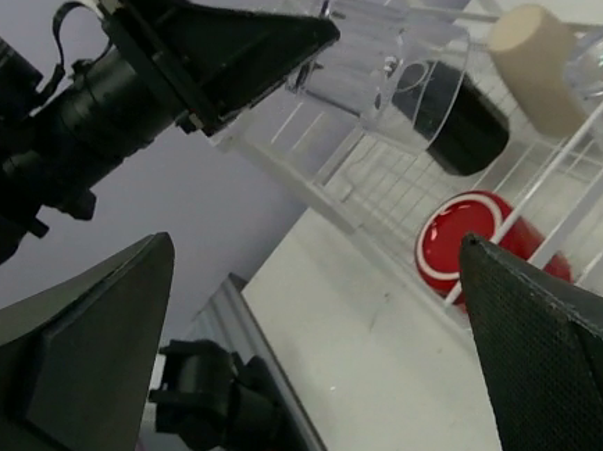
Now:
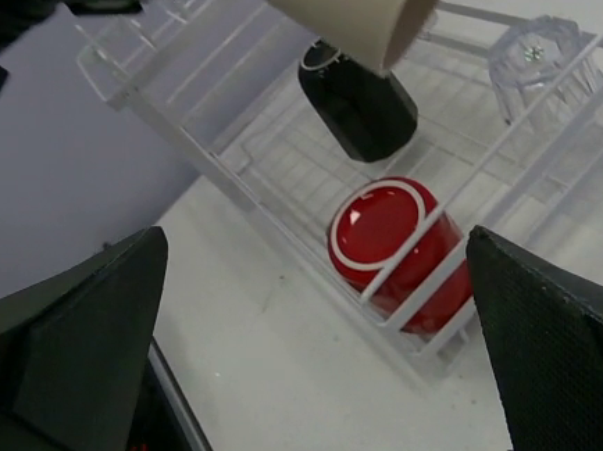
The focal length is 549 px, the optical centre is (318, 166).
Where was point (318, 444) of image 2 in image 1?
out of view
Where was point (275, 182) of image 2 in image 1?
[376, 205]
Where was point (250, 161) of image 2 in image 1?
[353, 188]
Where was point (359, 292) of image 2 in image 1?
[443, 300]
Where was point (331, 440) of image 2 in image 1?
[439, 448]
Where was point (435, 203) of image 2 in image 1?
[510, 212]
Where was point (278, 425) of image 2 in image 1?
[389, 434]
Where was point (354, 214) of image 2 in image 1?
[435, 229]
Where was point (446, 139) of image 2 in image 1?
[536, 149]
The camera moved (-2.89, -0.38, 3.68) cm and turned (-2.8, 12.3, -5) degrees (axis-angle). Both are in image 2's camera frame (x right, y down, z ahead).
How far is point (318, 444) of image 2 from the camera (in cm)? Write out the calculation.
In image 1: out of view, so can't triangulate
Depth ~ 43.4 cm
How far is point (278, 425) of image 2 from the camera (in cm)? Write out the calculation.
In image 1: (389, 434)
Lens distortion: small
Without the rotation = (389, 434) rotated by (2.8, -12.3, 5) degrees = (249, 401)
Shift in x = 249 - 278 = -29 px
Pixels from centre = 249 - 318 = -69 px
Depth = (focal length * move right - pixels from centre * move ahead) / shift = (549 * (-2.89) - (-69) * 3.68) / (-29) = (-1586.61 - (-253.92)) / (-29) = -1332.69 / (-29) = 46.0 cm
